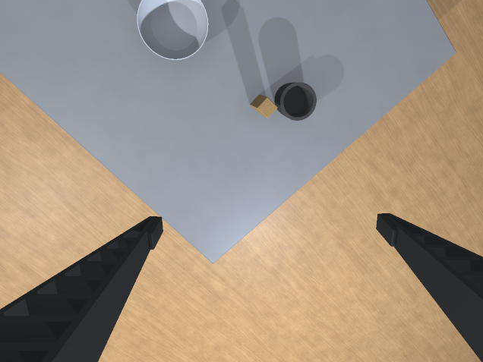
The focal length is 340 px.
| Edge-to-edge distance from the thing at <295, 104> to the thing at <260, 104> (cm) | 0.9 |
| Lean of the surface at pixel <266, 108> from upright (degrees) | 89 |
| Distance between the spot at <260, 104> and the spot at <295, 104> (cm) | 8.9 |
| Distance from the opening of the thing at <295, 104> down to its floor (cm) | 3.8 |
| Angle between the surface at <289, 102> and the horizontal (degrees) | 0 |
